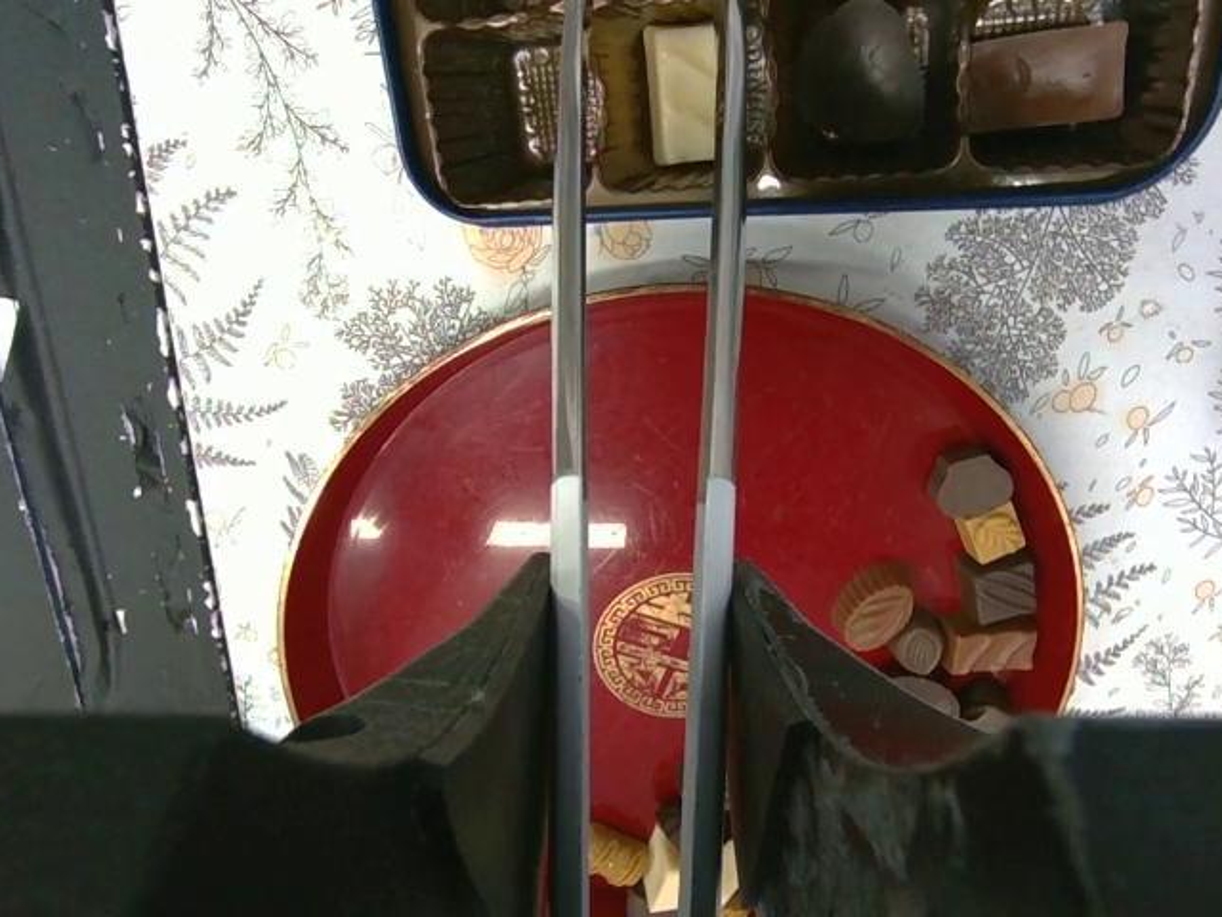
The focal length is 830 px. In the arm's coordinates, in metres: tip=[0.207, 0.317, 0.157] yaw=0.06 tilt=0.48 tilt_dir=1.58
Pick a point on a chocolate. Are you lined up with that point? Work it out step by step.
Chocolate: pixel (969, 486)
Spot straight below the gripper: (635, 355)
Offset right in the picture: about 0.118 m
Offset up in the picture: about -0.045 m
Picture right, in the arm's axes = (cos(yaw), sin(yaw)) = (cos(0.06), sin(0.06)) = (0.998, 0.060)
Picture up, in the arm's axes = (-sin(yaw), cos(yaw)) = (-0.060, 0.998)
Move = offset right * picture right + offset up * picture up = 0.118 * (0.998, 0.060) + (-0.045) * (-0.060, 0.998) = (0.120, -0.038) m
Goal = tip + move = (0.207, 0.317) + (0.120, -0.038) = (0.327, 0.279) m
Length of the move = sqrt(0.120^2 + (-0.038)^2) = 0.126 m
Lined up (within 0.02 m)? 0.126 >= 0.02, so no
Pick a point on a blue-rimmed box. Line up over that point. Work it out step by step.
Blue-rimmed box: pixel (468, 48)
Spot straight below the gripper: (635, 355)
Offset right in the picture: about -0.042 m
Offset up in the picture: about 0.092 m
Picture right, in the arm's axes = (cos(yaw), sin(yaw)) = (cos(0.06), sin(0.06)) = (0.998, 0.060)
Picture up, in the arm's axes = (-sin(yaw), cos(yaw)) = (-0.060, 0.998)
Move = offset right * picture right + offset up * picture up = -0.042 * (0.998, 0.060) + 0.092 * (-0.060, 0.998) = (-0.047, 0.089) m
Goal = tip + move = (0.207, 0.317) + (-0.047, 0.089) = (0.160, 0.406) m
Length of the move = sqrt((-0.047)^2 + 0.089^2) = 0.101 m
Lined up to begin with (within 0.02 m)? 0.101 >= 0.02, so no
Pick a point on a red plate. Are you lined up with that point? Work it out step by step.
Red plate: pixel (428, 516)
Spot straight below the gripper: (635, 355)
Offset right in the picture: about -0.079 m
Offset up in the picture: about -0.061 m
Picture right, in the arm's axes = (cos(yaw), sin(yaw)) = (cos(0.06), sin(0.06)) = (0.998, 0.060)
Picture up, in the arm's axes = (-sin(yaw), cos(yaw)) = (-0.060, 0.998)
Move = offset right * picture right + offset up * picture up = -0.079 * (0.998, 0.060) + (-0.061) * (-0.060, 0.998) = (-0.075, -0.066) m
Goal = tip + move = (0.207, 0.317) + (-0.075, -0.066) = (0.132, 0.251) m
Length of the move = sqrt((-0.075)^2 + (-0.066)^2) = 0.100 m
Lined up (within 0.02 m)? 0.100 >= 0.02, so no
